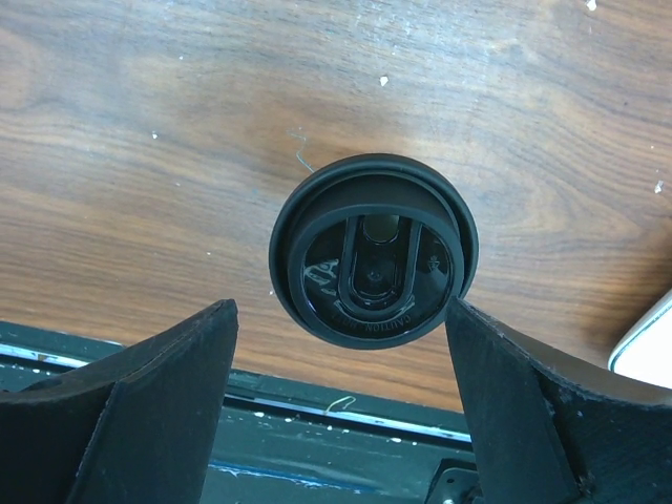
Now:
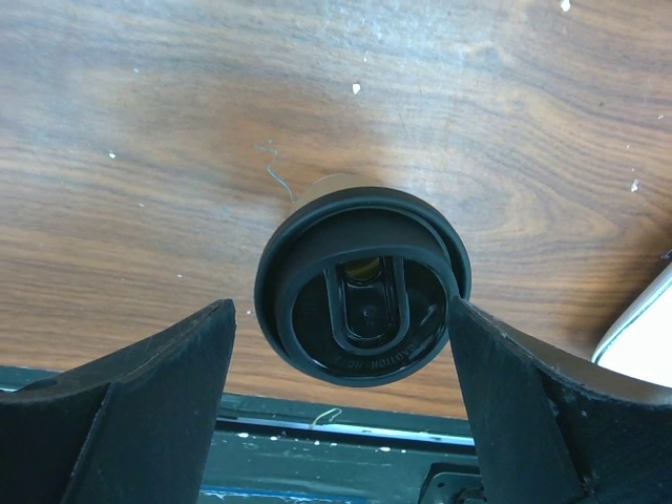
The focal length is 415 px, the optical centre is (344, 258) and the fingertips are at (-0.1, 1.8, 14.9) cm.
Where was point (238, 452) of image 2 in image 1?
[253, 430]
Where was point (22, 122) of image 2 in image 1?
[78, 102]
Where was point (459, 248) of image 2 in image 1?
[469, 223]
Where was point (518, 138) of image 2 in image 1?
[540, 134]
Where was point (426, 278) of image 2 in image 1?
[434, 245]
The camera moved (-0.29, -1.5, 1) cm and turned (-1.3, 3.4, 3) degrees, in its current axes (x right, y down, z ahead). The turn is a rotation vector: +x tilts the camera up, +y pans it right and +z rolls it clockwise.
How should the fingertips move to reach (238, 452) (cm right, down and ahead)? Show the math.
Match in image 1: (253, 430)
Lens distortion: small
With the camera's turn undone = (253, 430) rotated by (1.3, -3.4, -3) degrees = (237, 427)
Parallax in y = 427 − 452 = -25 px
Pixels from centre = 427 − 258 = 169 px
Depth = (focal length × move down − pixels from centre × move ahead) / parallax = (415 × (-1.5) − 169 × 1) / (-25) = (-622.5 − 169) / (-25) = -791.5 / (-25) = 31.7 cm
Right of the camera = (x − centre x) × depth / focal length = (238 − 344) × 31.7 / 415 = -8.1 cm
Down from the camera = (y − centre y) × depth / focal length = (452 − 258) × 31.7 / 415 = 14.8 cm
From the fingertips = (right, down, depth) − fingertips = (-8.1, 14.8, 31.7) − (-0.1, 1.8, 14.9) = (-8.0, 13.0, 16.8) cm
Is that point where the fingertips would close? no
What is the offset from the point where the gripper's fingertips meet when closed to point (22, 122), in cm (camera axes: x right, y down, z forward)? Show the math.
Match in image 1: (78, 102)
Lens distortion: small
With the camera's turn undone = (78, 102) rotated by (1.3, -3.4, -3) degrees = (31, 100)
Parallax in y = 100 − 122 = -22 px
Pixels from centre = 100 − 258 = -158 px
Depth = (focal length × move down − pixels from centre × move ahead) / parallax = (415 × (-1.5) − (-158) × 1) / (-22) = (-622.5 − (-158)) / (-22) = -464.5 / (-22) = 21.1 cm
Right of the camera ≈ -16.6 cm
Down from the camera ≈ -7.0 cm
From the fingertips = (right, down, depth) − fingertips = (-16.6, -7.0, 21.1) − (-0.1, 1.8, 14.9) = (-16.5, -8.8, 6.2) cm
Is that point where the fingertips would close? no
